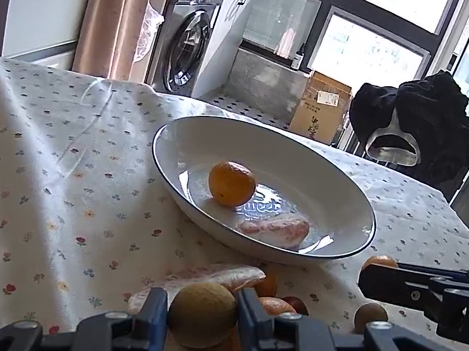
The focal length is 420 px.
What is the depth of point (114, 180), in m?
0.345
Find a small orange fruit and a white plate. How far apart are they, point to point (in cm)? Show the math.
Small orange fruit: at (232, 182), depth ≈ 34.2 cm
White plate: at (294, 177), depth ≈ 42.3 cm
Gap in the image plane ≈ 7.1 cm
Depth gap = 42.3 - 34.2 = 8.1 cm
Straight-line distance = sqrt(gap in the image plane^2 + depth gap^2) = sqrt(7.1^2 + 8.1^2) = 10.8 cm
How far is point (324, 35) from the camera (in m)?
2.637
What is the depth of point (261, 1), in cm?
268.7
